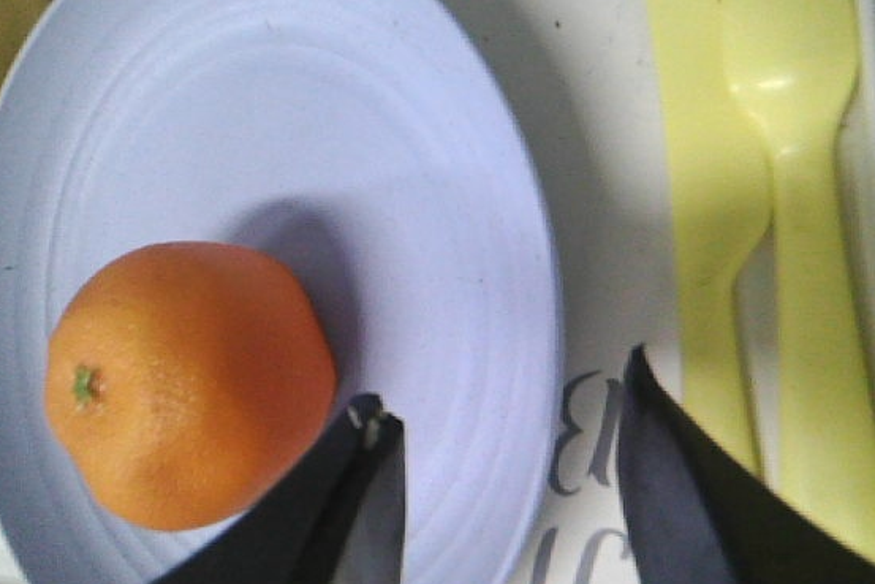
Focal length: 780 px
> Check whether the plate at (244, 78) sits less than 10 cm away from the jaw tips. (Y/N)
N.
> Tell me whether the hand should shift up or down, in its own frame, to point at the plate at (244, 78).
Up.
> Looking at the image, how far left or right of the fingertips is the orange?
Left: 7.2 cm.
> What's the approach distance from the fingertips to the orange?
Around 5.8 cm.
